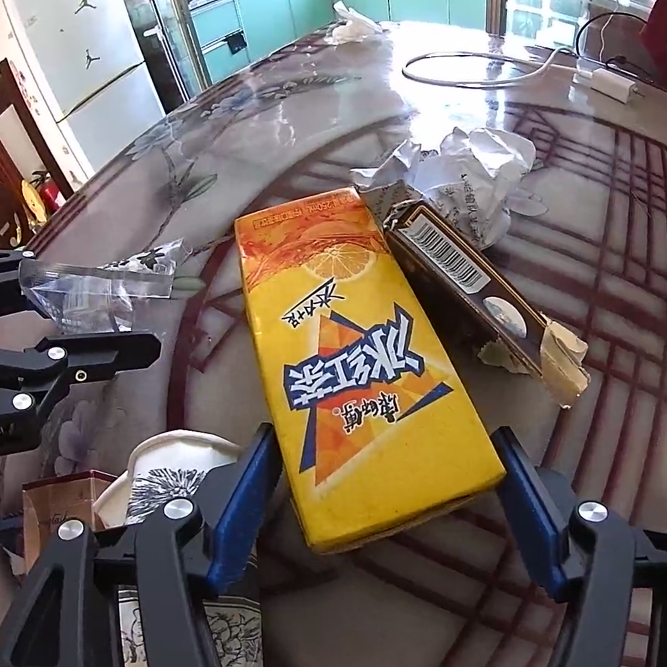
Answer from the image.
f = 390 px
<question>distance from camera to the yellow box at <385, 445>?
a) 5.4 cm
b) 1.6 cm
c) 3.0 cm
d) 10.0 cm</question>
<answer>d</answer>
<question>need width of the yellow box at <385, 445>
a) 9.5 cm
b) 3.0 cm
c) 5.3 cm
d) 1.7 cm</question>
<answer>c</answer>
